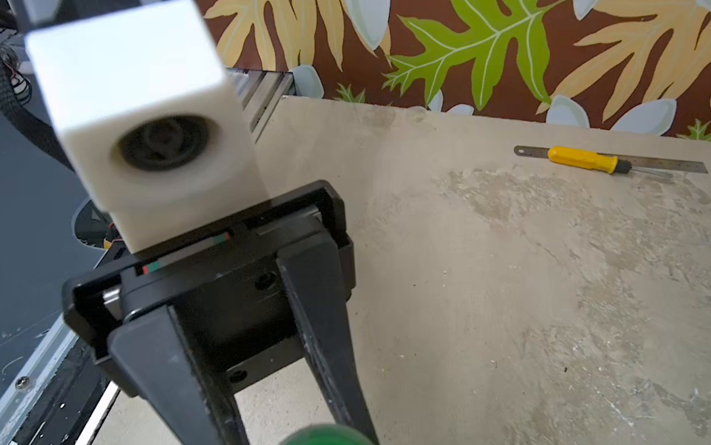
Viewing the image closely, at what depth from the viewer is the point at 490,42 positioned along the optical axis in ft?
1.789

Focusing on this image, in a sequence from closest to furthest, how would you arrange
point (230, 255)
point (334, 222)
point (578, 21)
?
point (230, 255) → point (334, 222) → point (578, 21)

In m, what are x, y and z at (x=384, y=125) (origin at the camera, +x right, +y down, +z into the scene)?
(0.038, -0.118, 0.546)

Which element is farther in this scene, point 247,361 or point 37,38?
point 247,361

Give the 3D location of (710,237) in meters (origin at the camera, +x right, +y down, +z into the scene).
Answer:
(0.371, 0.016, 0.414)

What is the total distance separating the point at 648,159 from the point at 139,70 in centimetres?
58.3

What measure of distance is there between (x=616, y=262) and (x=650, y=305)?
49 mm

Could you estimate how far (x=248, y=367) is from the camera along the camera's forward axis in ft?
0.532

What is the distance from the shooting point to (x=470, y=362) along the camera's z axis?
32.6 centimetres

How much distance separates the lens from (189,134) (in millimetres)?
84

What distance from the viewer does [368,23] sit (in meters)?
0.559

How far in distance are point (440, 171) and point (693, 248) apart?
0.269 m

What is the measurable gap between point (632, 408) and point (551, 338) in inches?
2.92

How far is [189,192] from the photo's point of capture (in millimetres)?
97

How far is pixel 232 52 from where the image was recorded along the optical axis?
626 millimetres

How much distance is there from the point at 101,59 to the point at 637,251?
474mm

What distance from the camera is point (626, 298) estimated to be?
366 mm

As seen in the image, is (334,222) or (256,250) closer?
(256,250)

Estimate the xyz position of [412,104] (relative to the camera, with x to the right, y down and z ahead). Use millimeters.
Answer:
(87, -165, 626)

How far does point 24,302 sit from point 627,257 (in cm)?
59.3

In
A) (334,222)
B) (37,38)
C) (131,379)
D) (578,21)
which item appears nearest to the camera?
(37,38)

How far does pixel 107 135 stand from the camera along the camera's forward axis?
0.230 ft
